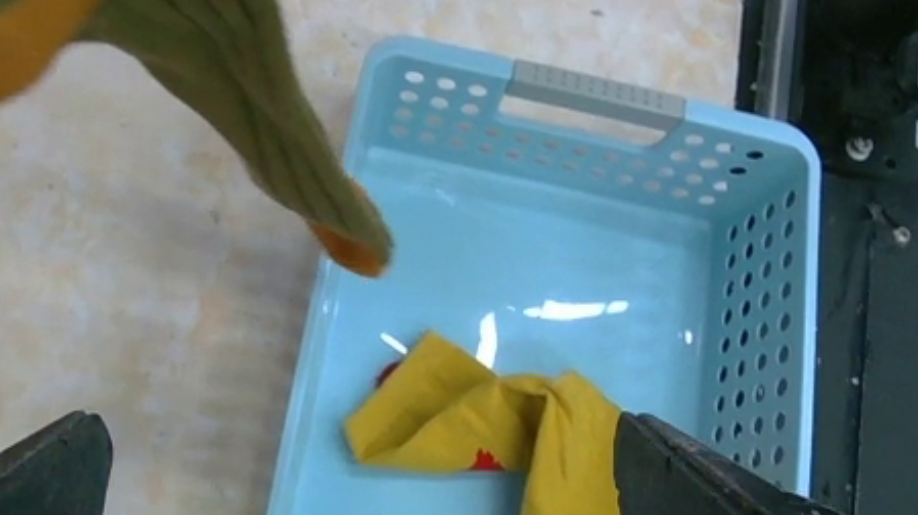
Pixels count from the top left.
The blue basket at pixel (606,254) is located 34.0 centimeters from the end effector's fingertips.
